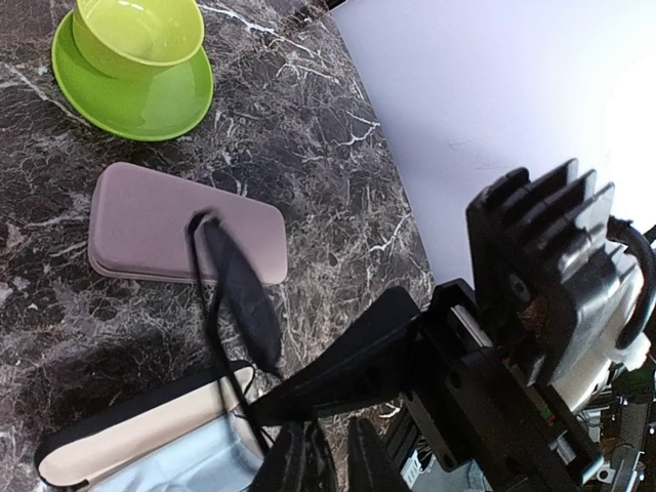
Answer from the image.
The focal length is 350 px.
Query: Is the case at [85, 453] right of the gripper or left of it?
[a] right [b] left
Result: [b]
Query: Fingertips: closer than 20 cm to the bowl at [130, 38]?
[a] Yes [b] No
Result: [b]
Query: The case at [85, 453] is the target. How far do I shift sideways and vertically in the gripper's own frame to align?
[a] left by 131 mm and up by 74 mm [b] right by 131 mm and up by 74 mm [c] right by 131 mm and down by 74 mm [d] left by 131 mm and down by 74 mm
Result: [d]
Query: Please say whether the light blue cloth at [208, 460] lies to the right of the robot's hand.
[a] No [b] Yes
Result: [a]
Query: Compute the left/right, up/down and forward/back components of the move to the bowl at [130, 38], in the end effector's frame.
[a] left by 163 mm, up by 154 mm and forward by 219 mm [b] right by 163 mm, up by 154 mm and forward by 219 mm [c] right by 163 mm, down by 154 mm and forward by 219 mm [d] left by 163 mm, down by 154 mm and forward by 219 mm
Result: [a]
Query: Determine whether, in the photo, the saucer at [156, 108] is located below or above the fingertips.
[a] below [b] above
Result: [b]
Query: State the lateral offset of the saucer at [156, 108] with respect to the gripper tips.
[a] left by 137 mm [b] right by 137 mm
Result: [a]
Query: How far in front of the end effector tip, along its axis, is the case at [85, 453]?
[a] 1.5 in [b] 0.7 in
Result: [b]
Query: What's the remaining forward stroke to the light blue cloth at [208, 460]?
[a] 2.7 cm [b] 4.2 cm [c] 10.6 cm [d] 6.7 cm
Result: [d]
